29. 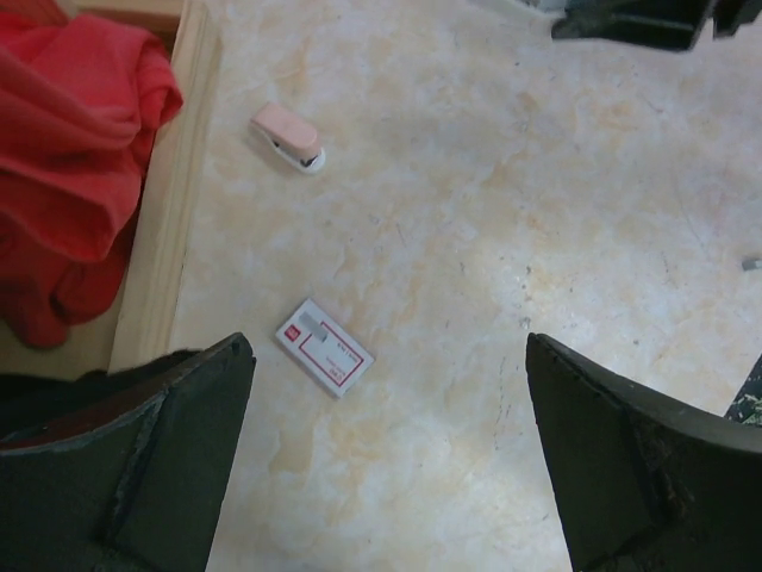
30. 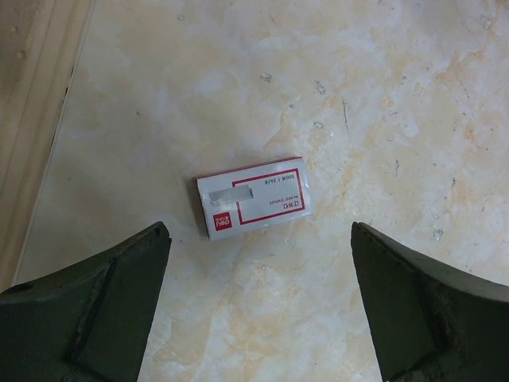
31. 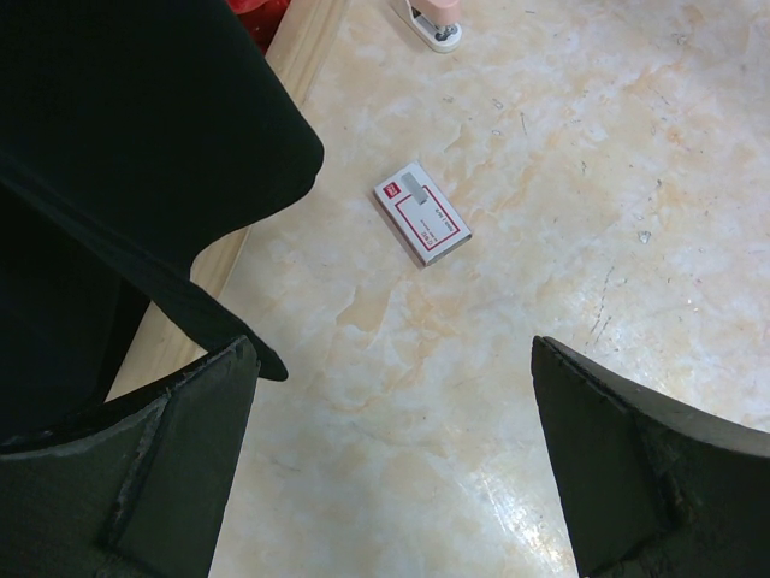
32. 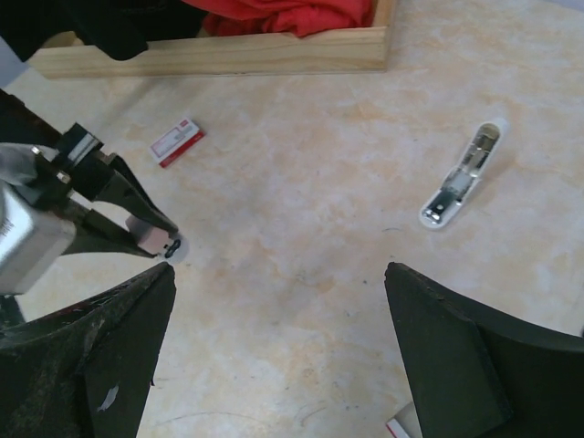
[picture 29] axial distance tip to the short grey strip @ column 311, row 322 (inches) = 4.7
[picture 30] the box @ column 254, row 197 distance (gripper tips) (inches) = 1.7
